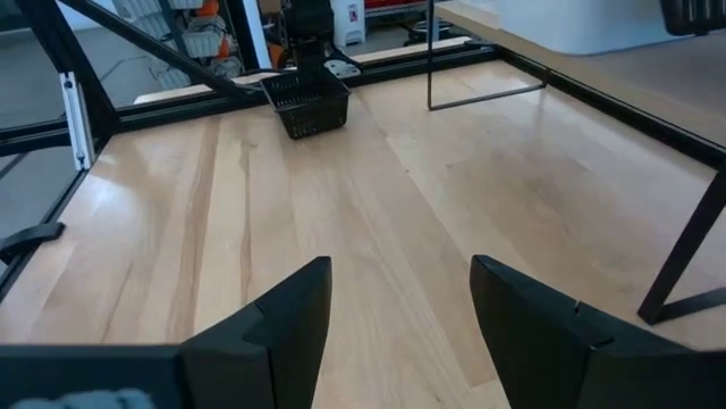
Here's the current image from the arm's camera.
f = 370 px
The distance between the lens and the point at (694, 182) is 0.369 m.
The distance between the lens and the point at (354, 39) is 3.537 m.
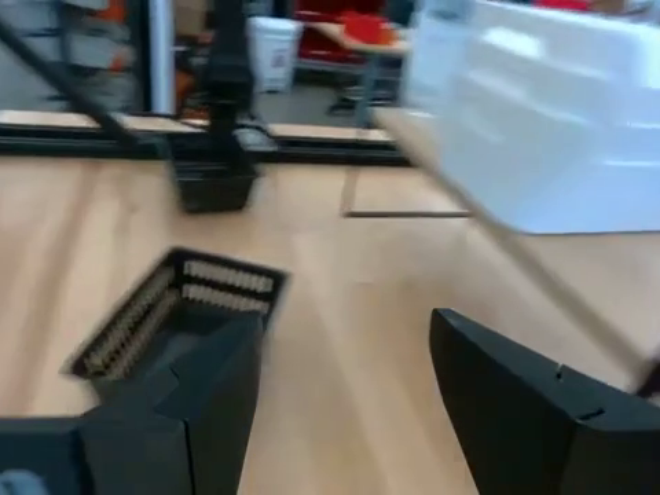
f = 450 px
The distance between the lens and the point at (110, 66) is 2.464 m.
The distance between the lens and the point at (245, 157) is 0.618 m.
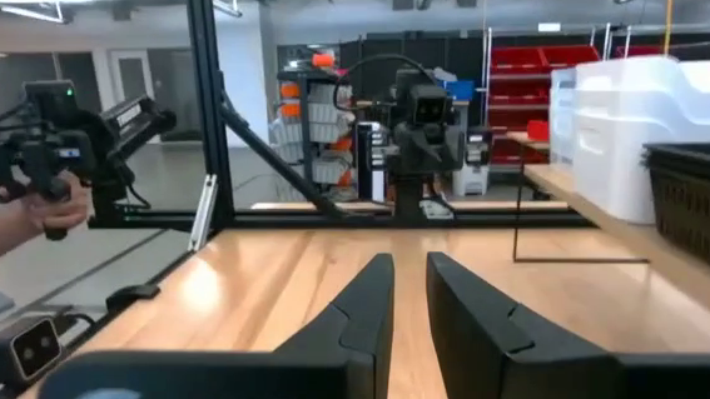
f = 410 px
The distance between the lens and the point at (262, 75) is 4.845 m.
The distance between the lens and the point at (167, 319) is 0.477 m.
